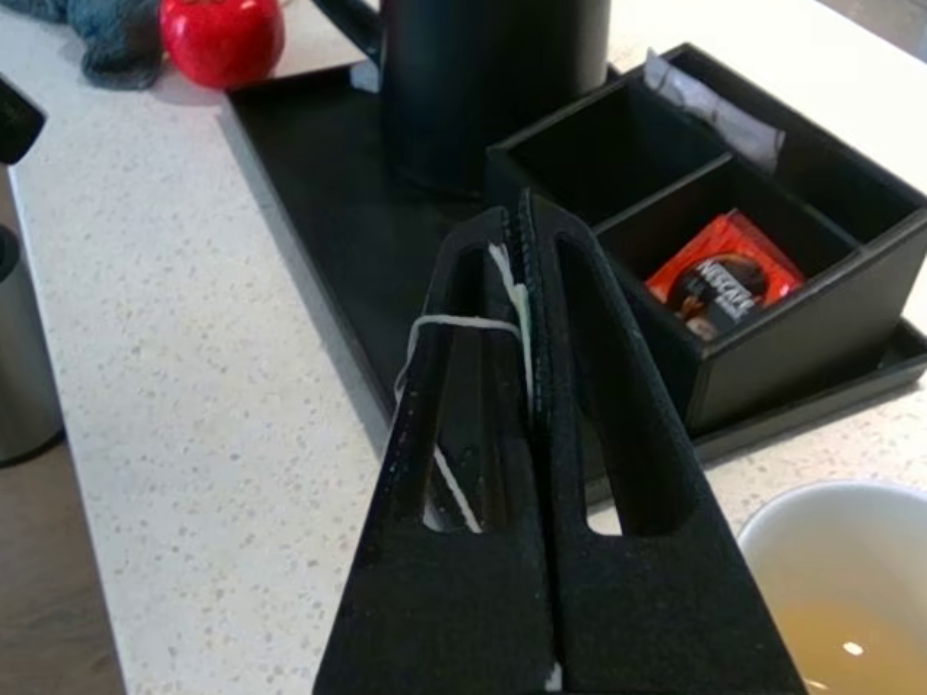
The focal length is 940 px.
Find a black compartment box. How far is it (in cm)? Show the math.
Pixel: (621, 156)
Edges: (613, 82), (862, 374)
Size in the image = sqrt((862 - 613)**2 + (374 - 82)**2) = 384 px
Real size ~ 18.4 cm
Distance = focal length * real size / size in the image = 940 * 18.4 / 384 = 45.0 cm
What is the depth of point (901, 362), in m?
0.42
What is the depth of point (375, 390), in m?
0.41
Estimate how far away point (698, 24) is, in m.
0.70
